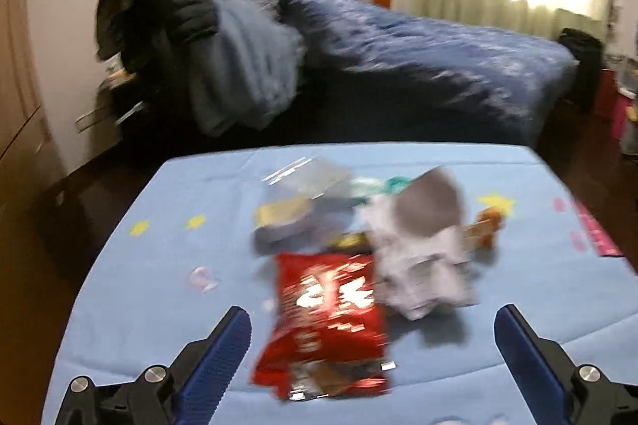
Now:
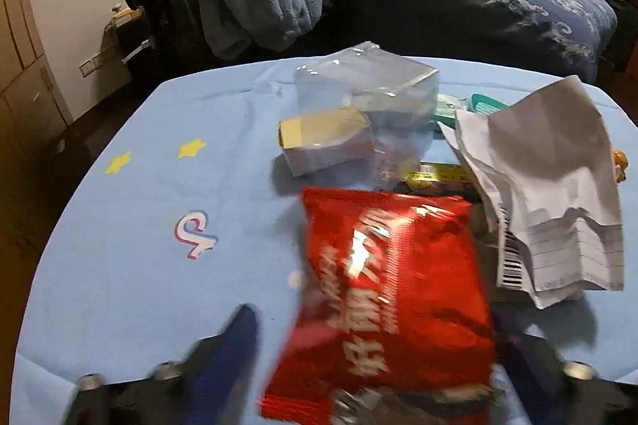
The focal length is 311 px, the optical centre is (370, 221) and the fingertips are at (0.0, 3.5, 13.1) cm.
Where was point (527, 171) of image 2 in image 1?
[413, 232]
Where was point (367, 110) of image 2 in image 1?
[315, 198]
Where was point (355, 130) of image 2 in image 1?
[304, 214]
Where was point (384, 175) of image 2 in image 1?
[326, 239]
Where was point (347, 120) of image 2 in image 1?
[300, 206]
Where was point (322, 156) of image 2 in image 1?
[286, 229]
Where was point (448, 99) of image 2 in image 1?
[375, 182]
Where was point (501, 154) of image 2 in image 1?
[398, 222]
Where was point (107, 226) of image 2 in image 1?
[136, 273]
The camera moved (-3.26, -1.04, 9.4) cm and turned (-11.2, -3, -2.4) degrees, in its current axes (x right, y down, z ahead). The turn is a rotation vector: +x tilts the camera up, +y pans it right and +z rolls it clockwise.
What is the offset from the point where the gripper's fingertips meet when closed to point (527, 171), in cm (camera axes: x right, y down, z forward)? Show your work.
Match in image 1: (413, 232)
Lens distortion: too large to triangulate
Depth ~ 13.8 cm
Right of the camera ~ 7.8 cm
Down from the camera ~ -2.5 cm
Offset = (right, down, depth) - fingertips = (7.8, -2.5, 13.8) - (0.0, 3.5, 13.1) = (7.8, -6.0, 0.7) cm
Between the fingers? no
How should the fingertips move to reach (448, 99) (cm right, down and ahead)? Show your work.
Match in image 1: (375, 182)
Lens distortion: too large to triangulate
Depth ~ 21.8 cm
Right of the camera ~ 5.9 cm
Down from the camera ~ -9.3 cm
Offset = (right, down, depth) - fingertips = (5.9, -9.3, 21.8) - (0.0, 3.5, 13.1) = (5.9, -12.8, 8.7) cm
Between the fingers? no
